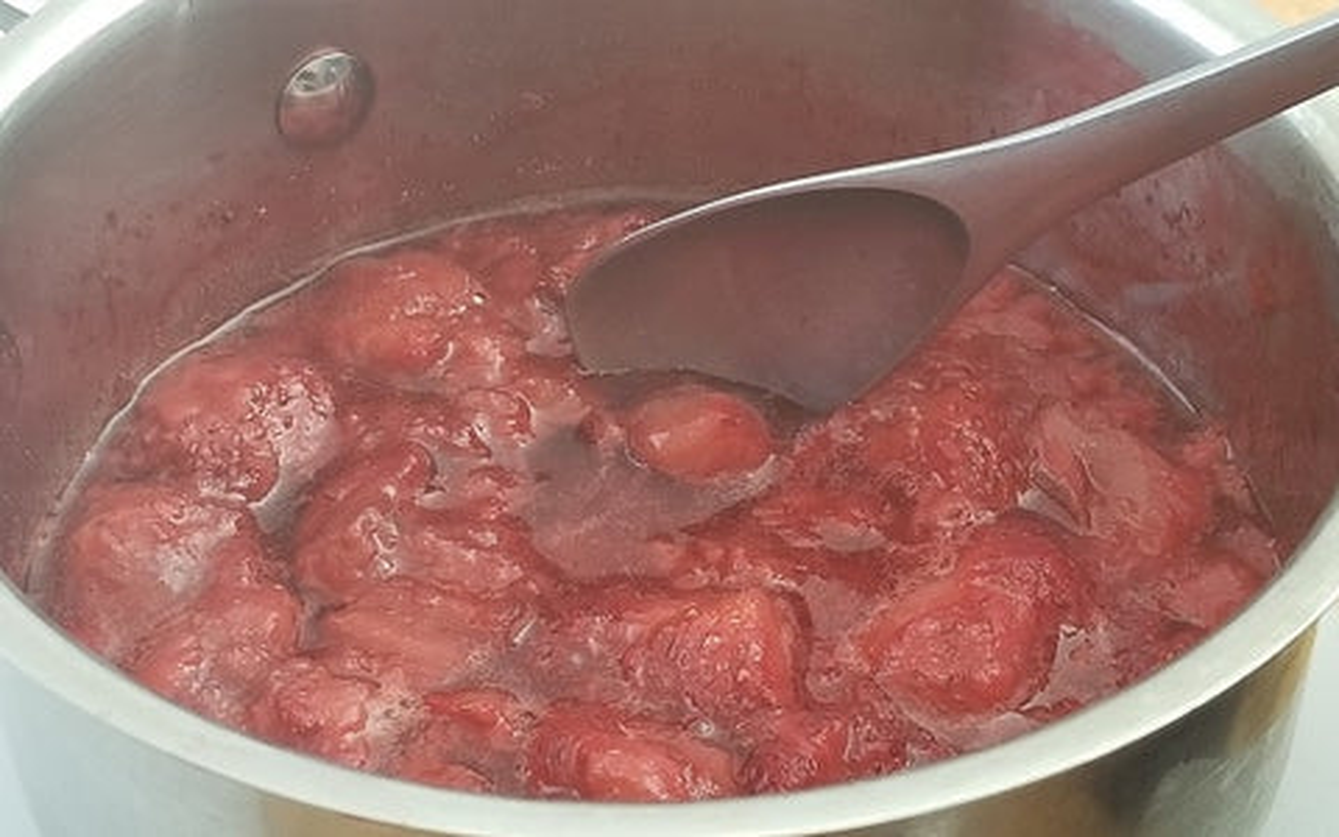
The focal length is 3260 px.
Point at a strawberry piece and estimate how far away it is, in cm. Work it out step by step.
Location: (408, 531)
Endpoints: (299, 523), (528, 542)
Size in pixels = √((528 - 299)² + (542 - 523)²) = 230 px
Physical size ≈ 3.3 cm
Distance from the camera = focal length · physical size / size in pixels = 3260 · 3.3 / 230 = 46.8 cm
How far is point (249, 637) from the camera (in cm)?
45.2
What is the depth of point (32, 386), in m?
0.491
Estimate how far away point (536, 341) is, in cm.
51.1
